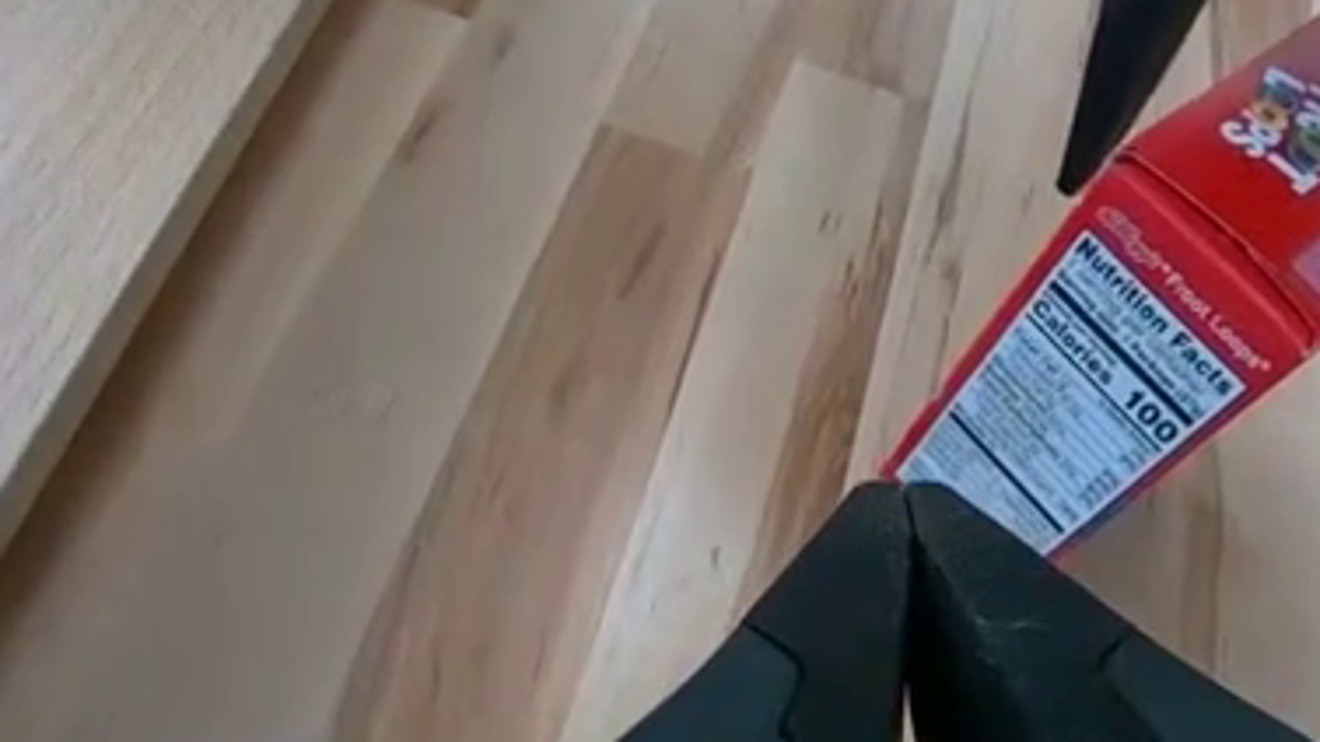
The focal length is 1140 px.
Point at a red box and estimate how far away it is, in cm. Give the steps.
Position in the image: (1272, 197)
Opposite edges: (1076, 204), (1262, 390)
Span in pixels = sqrt((1262 - 1076)**2 + (390 - 204)**2) = 263 px
Real span ~ 4.1 cm
Distance = focal length * real span / span in pixels = 1140 * 4.1 / 263 = 17.8 cm
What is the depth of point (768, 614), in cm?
7.6
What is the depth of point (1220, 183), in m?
0.178
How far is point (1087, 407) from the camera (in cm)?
20.5
